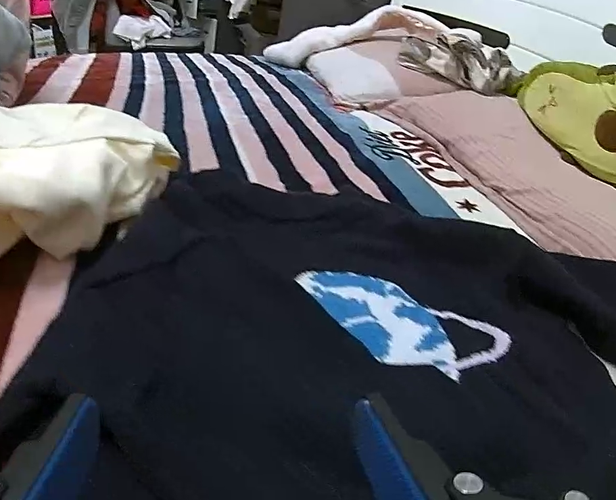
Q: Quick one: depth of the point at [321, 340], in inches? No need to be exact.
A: 10 in
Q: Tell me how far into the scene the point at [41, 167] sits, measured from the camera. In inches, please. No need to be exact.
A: 10 in
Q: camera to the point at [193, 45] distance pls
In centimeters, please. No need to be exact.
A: 177 cm
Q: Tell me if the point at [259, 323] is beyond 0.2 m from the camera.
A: yes
